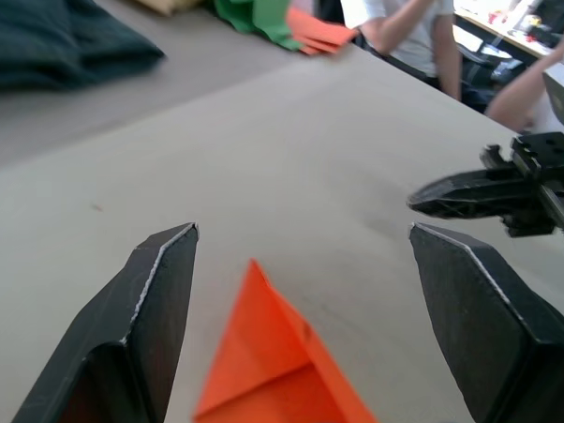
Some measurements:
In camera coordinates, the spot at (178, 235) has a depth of 88 mm.
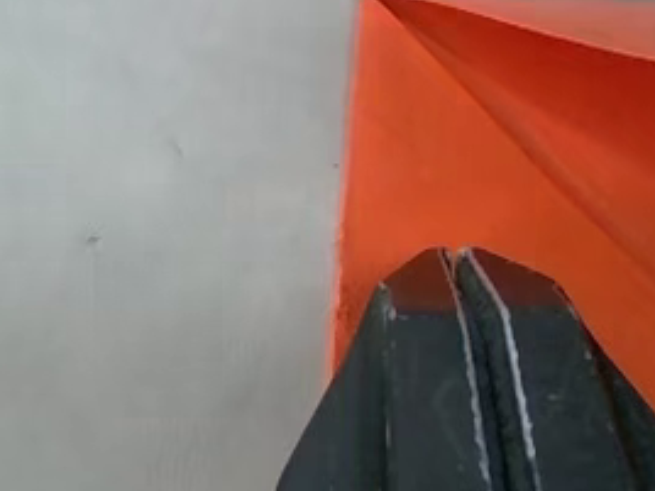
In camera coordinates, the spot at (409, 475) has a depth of 61 mm.
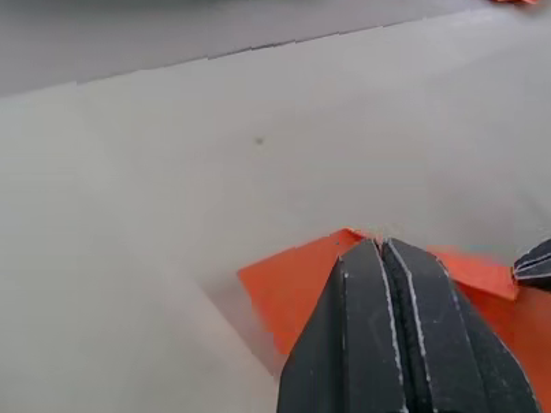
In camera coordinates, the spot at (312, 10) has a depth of 389 mm.
